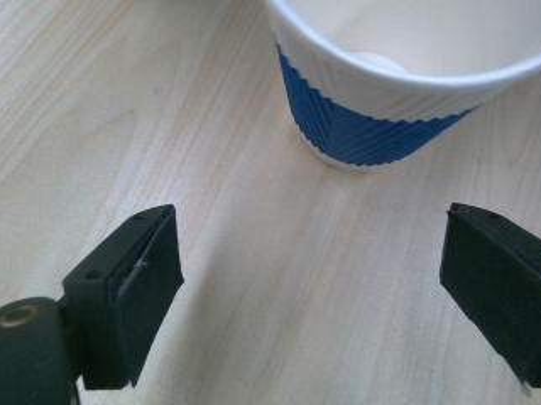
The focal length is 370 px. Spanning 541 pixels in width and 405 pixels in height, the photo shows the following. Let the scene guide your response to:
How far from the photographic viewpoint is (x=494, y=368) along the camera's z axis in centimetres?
14.3

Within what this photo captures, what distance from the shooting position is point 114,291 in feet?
0.219

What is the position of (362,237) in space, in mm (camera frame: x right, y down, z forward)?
(38, 14, 152)

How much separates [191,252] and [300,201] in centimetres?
4.8

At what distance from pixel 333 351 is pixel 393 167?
83 millimetres

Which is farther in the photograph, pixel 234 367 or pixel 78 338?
pixel 234 367

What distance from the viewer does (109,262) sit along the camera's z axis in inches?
2.81

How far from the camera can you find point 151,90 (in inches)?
6.29

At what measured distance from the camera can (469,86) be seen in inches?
3.02

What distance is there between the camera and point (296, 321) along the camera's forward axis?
0.139m

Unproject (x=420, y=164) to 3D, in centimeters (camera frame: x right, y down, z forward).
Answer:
(6.8, -1.7, 16.6)

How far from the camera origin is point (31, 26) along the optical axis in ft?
0.530

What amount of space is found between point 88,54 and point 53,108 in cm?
3.0

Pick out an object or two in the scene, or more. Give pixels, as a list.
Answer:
- cup (391, 102)

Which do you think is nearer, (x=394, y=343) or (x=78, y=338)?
(x=78, y=338)

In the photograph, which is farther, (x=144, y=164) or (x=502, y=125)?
(x=502, y=125)

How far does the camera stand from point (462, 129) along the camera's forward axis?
17.5 centimetres

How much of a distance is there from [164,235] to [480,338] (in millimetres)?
132
